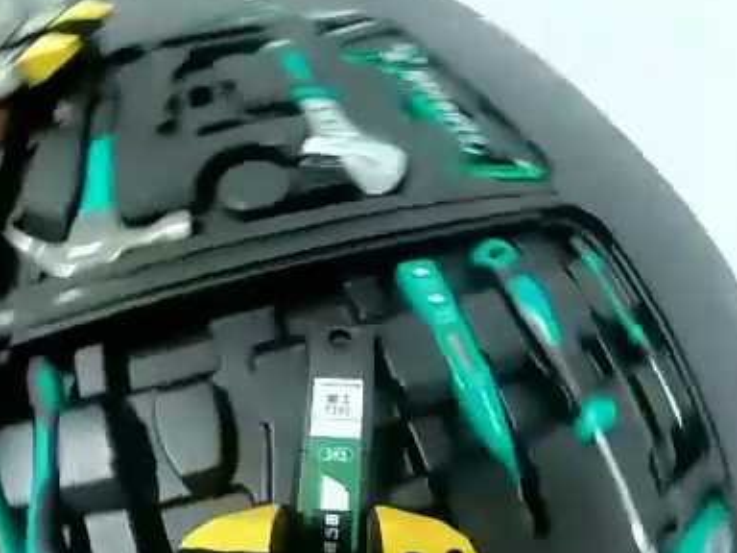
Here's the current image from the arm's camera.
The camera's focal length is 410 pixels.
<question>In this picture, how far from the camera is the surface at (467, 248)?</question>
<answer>19.5 centimeters, roughly.</answer>
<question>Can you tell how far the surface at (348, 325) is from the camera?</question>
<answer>15.4 centimeters from the camera.</answer>
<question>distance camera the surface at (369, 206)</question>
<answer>19.0 centimeters or so.</answer>
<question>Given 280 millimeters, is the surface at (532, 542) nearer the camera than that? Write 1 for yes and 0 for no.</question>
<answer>1</answer>
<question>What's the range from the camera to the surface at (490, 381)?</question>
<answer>It's about 15.5 centimeters away.</answer>
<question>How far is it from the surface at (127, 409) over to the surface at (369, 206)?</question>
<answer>Around 13.6 centimeters, point to point.</answer>
